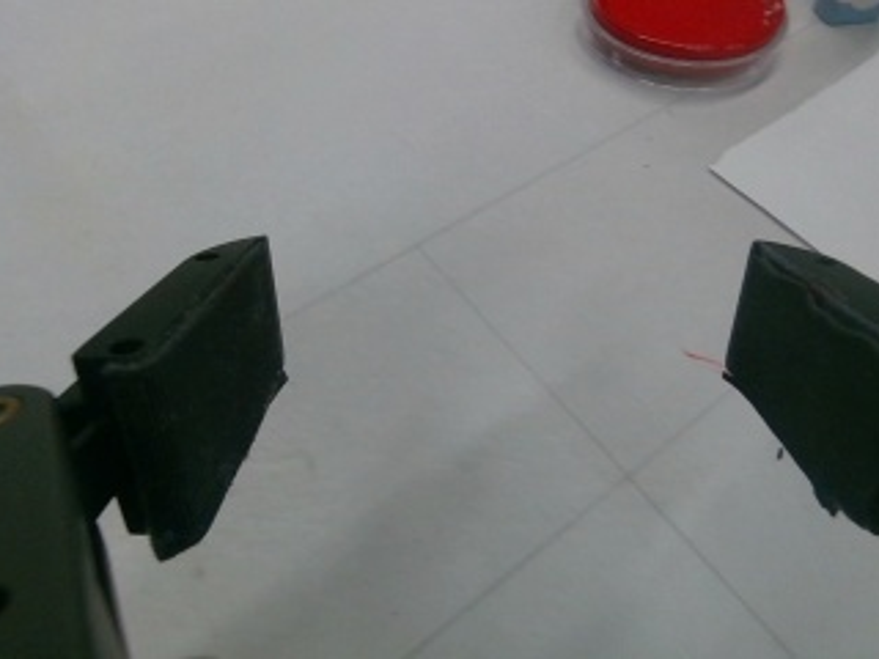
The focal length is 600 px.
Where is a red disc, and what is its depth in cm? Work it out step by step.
Position in the image: (704, 31)
Edges: (605, 30), (778, 30)
Span in pixels = 778 - 605 = 173 px
True span ~ 6.6 cm
Distance = focal length * true span / span in pixels = 600 * 6.6 / 173 = 22.9 cm
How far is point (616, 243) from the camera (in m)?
0.186
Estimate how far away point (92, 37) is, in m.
0.248
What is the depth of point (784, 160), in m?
0.204
